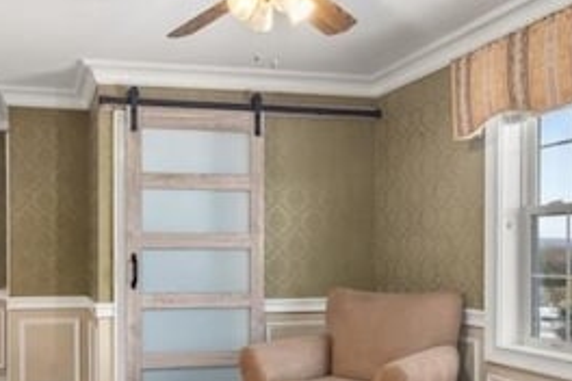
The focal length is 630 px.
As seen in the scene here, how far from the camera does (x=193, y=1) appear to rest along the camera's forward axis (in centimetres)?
295

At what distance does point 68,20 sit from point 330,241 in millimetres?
2227

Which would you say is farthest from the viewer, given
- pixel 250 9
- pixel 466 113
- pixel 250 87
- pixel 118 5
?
pixel 250 87

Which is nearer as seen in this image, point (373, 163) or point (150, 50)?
point (150, 50)

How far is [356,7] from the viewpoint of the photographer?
3.20 meters

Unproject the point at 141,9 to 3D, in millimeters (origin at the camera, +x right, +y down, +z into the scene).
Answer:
(-699, -855, 3004)

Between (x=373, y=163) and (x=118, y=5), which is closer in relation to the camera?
(x=118, y=5)

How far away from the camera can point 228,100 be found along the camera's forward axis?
4117 millimetres

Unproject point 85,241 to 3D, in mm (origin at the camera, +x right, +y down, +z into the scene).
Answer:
(-1470, 369, 4394)

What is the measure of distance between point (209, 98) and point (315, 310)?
1565mm

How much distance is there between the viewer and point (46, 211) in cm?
429

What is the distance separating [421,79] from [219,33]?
133cm

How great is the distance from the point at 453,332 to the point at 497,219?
62 cm

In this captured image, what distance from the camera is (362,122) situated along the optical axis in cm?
451

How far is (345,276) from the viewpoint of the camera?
14.4 feet

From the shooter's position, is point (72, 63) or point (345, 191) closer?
point (72, 63)

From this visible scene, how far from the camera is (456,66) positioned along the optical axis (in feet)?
11.9

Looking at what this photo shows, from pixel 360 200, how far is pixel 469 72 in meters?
1.22

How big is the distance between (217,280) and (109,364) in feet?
2.86

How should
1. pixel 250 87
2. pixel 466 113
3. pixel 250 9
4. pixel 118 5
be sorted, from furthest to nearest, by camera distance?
pixel 250 87 → pixel 466 113 → pixel 118 5 → pixel 250 9

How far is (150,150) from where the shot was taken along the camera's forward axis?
12.7 ft

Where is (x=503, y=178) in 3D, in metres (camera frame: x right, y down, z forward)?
(1.05, -0.04, 3.45)

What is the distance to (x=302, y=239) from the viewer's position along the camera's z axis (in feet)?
14.0
